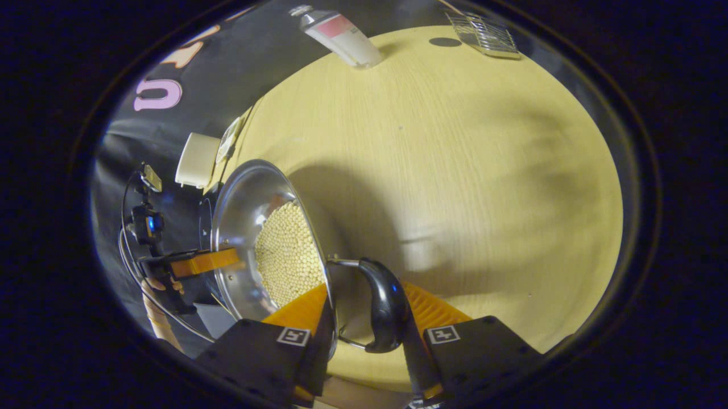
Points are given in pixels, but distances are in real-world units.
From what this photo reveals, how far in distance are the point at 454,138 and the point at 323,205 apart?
164mm

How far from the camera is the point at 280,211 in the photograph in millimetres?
229

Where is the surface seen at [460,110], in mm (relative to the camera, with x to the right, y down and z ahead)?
(98, -115, 142)

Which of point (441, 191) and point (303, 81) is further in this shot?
point (303, 81)

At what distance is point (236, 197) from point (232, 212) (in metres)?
0.03

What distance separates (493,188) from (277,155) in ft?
1.06

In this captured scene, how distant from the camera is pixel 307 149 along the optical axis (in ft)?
0.80

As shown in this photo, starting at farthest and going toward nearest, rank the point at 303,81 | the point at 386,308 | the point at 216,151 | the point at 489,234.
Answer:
the point at 216,151 → the point at 303,81 → the point at 489,234 → the point at 386,308

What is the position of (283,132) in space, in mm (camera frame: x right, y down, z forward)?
(-152, -165, 292)

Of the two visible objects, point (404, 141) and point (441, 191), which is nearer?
point (441, 191)

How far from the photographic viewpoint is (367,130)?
19.5 centimetres

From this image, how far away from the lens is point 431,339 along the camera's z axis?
0.168 feet

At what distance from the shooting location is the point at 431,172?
15.3 cm

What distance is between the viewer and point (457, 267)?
13.0cm

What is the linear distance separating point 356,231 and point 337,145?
12.3cm

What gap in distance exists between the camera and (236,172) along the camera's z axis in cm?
19.4

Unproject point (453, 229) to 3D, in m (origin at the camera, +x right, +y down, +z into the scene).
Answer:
(0.073, 0.018, 0.138)

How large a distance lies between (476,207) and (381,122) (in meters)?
0.14

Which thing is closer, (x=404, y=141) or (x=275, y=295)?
(x=404, y=141)

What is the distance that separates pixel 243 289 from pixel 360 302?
22.1 centimetres

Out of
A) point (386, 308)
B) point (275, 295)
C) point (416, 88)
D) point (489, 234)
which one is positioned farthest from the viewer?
point (275, 295)

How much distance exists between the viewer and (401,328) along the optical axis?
0.08m

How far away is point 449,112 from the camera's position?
0.15 m
